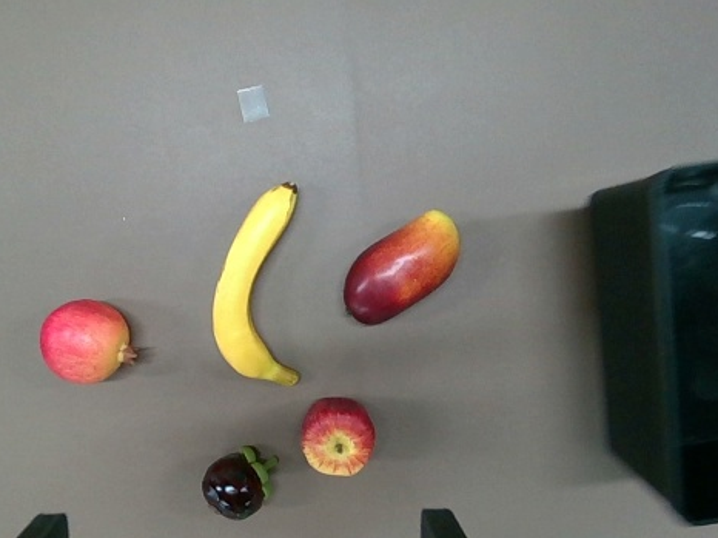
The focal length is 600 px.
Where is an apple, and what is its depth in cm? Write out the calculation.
Position in the image: (339, 435)
Opposite edges: (338, 398), (338, 475)
Apparent size = 475 - 398 = 77 px
Actual size ≈ 6.9 cm
Distance from the camera = focal length · actual size / apparent size = 600 · 6.9 / 77 = 53.8 cm
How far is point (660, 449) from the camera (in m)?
0.47
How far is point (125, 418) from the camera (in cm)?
60.1
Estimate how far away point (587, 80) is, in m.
0.53
